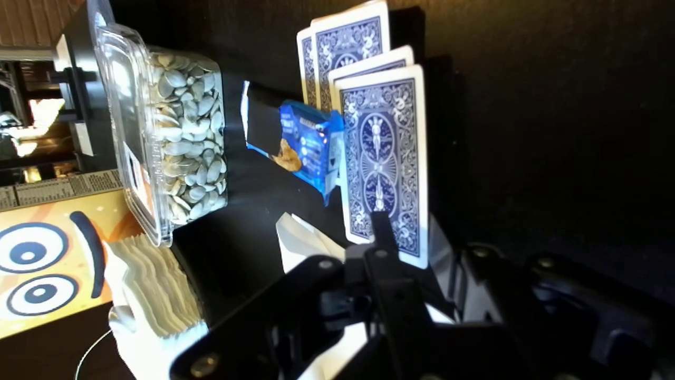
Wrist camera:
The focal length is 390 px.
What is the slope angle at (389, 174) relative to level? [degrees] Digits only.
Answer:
4
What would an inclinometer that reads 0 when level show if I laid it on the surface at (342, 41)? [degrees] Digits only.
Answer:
4
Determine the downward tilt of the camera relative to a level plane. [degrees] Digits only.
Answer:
37
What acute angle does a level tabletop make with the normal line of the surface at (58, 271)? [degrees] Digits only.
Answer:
2
